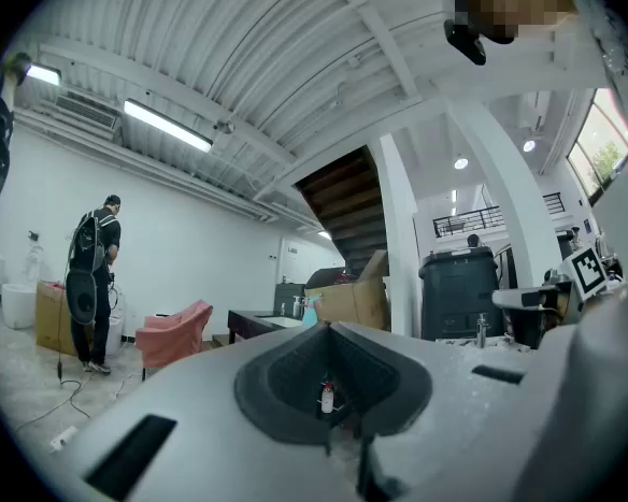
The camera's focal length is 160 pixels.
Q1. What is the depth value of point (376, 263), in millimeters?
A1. 1100 mm.

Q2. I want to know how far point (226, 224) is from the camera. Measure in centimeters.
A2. 277.8 cm.

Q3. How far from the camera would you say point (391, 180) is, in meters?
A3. 1.340 m.

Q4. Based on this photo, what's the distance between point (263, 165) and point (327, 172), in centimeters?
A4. 98.0 cm.

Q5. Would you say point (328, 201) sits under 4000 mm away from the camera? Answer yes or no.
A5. Yes.

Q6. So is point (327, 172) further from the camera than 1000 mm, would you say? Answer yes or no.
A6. Yes.

